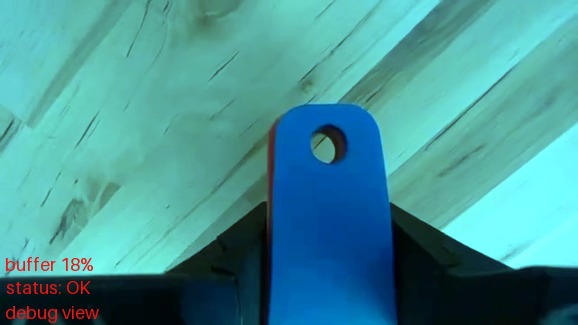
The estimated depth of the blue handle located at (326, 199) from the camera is 82mm.
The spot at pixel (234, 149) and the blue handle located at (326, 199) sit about 69mm from each other.
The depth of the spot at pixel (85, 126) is 133mm.
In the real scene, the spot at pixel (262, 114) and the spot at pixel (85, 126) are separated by 82mm, point to point.
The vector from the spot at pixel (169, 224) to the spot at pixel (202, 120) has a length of 57mm.
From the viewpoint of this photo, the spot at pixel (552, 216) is 154mm away.
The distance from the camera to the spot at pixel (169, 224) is 149mm.
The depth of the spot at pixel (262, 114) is 134mm.
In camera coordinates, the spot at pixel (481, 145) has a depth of 141mm.
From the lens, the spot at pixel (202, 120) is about 134mm away.
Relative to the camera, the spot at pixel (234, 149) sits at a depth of 138mm.
